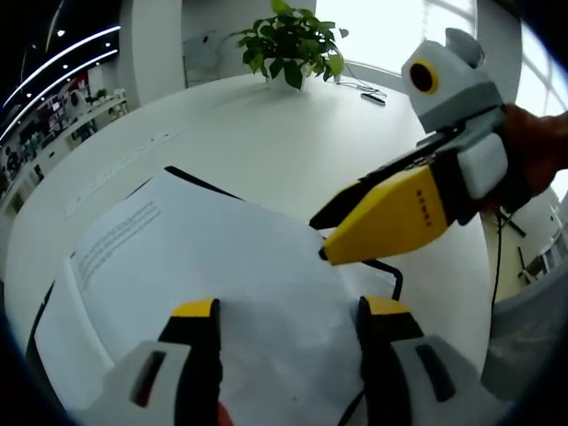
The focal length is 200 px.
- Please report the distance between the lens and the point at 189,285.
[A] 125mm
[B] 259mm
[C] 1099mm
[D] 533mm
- [A] 125mm
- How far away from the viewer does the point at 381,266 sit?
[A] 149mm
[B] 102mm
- [A] 149mm
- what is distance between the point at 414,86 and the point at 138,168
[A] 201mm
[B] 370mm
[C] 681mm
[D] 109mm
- [B] 370mm
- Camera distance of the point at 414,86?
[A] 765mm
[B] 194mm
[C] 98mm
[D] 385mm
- [C] 98mm
